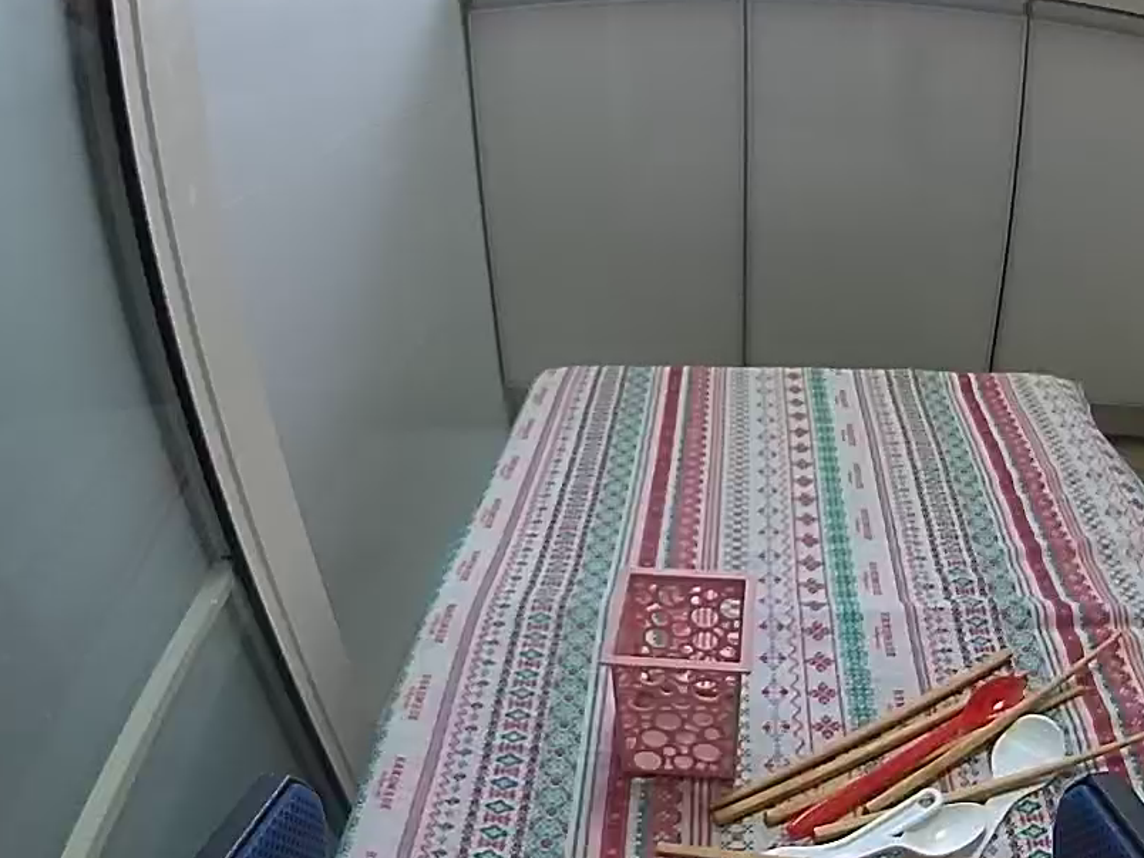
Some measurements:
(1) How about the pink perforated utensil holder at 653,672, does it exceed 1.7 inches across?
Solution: yes
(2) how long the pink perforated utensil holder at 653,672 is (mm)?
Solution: Maybe 121 millimetres.
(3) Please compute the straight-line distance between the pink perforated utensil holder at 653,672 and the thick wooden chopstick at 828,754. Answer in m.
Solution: approx 0.14 metres
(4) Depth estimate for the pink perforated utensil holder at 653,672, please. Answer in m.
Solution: Looks like 0.45 metres.
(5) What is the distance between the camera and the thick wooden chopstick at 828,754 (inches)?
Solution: 20 inches, roughly.
